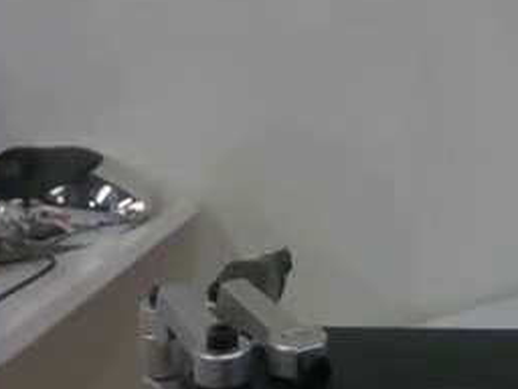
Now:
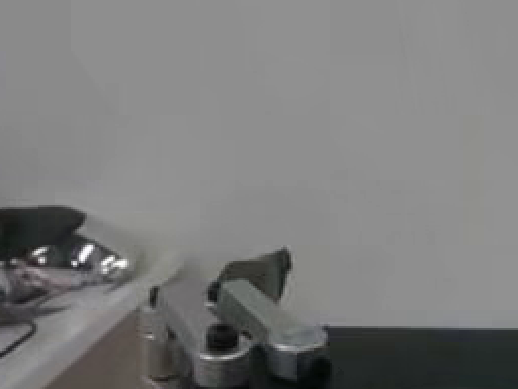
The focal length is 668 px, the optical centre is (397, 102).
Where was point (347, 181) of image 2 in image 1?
[362, 131]
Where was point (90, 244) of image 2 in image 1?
[107, 185]
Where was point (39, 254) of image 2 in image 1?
[57, 193]
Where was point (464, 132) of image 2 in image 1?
[482, 86]
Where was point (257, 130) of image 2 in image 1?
[275, 78]
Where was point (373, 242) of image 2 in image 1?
[387, 192]
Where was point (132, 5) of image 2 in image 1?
out of view
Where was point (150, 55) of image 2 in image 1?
out of view
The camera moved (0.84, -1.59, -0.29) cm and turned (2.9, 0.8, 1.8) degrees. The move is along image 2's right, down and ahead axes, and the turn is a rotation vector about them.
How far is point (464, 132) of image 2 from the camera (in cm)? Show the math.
Match in image 1: (482, 86)
Lens distortion: small
Without the rotation = (482, 86) rotated by (-2.9, -0.8, -1.8) degrees = (473, 117)
Disparity in y = 117 - 132 = -15 px
Pixels from centre = 117 - 102 = 15 px
Depth = (focal length · move down - pixels from centre · move ahead) / disparity = (668 · (-1.59) - 15 · (-0.29)) / (-15) = (-1062.12 - (-4.35)) / (-15) = -1057.77 / (-15) = 70.5 cm
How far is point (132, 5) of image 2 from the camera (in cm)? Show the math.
Match in image 1: out of view, so can't triangulate
Depth ≈ 74.3 cm
